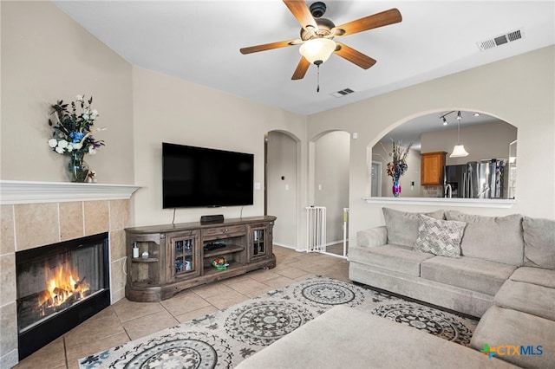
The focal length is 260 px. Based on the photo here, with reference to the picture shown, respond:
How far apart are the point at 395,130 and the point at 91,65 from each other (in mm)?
5823

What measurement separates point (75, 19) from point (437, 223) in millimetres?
4159

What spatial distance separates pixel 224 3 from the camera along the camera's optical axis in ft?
6.56

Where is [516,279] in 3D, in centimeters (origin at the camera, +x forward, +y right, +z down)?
(213, 198, 79)

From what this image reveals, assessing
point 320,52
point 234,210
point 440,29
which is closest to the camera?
point 320,52

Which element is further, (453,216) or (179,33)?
(453,216)

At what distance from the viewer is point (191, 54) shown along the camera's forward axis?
2.78 metres

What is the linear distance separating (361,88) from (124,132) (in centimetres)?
316

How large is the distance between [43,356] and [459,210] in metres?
4.28

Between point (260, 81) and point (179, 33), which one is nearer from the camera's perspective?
point (179, 33)

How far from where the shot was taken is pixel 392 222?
349 cm

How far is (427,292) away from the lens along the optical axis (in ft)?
8.60

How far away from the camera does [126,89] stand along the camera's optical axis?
9.61 ft

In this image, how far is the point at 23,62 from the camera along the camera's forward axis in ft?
6.26

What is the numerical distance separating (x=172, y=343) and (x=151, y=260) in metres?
1.06

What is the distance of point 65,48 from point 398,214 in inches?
158

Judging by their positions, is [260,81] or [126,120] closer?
[126,120]

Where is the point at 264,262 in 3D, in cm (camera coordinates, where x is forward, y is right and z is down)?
(378, -18, 114)

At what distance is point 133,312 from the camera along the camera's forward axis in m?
2.53

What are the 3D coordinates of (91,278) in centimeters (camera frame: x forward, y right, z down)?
(258, -187, 95)

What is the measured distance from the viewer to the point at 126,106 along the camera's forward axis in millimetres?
2928

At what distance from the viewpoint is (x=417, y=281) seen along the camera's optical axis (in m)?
2.70

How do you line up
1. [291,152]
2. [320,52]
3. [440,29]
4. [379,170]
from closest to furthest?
[320,52], [440,29], [291,152], [379,170]
